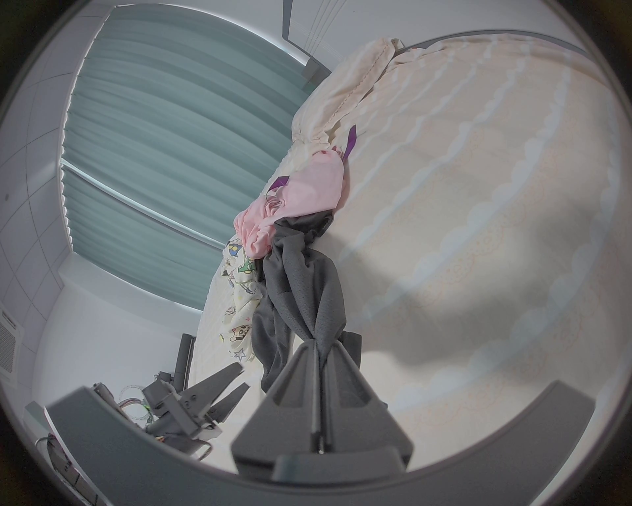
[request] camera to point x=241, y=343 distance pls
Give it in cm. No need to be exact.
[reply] 27 centimeters
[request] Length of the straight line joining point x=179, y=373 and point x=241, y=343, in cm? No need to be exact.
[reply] 264 centimeters
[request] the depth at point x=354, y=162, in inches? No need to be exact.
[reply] 11 inches
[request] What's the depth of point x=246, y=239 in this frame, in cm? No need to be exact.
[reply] 34 centimeters
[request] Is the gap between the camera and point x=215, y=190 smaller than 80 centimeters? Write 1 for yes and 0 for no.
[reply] 0
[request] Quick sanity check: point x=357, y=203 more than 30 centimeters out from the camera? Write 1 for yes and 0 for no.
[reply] 0
